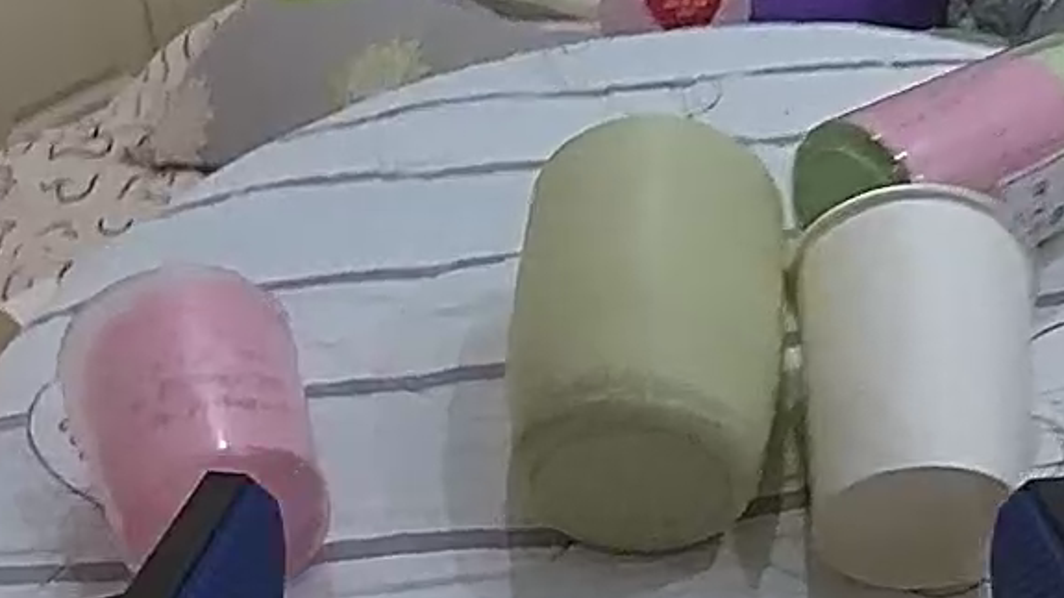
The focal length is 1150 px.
1. If the picture were reflected across its vertical centre line, is the pink cup at (185, 380) then to the left or right of the white paper cup at (915, 278)?
right
2. After a horizontal flip of the picture, which one should I tell a viewer is the rightmost, the white paper cup at (915, 278) or the pink cup at (185, 380)?
the pink cup
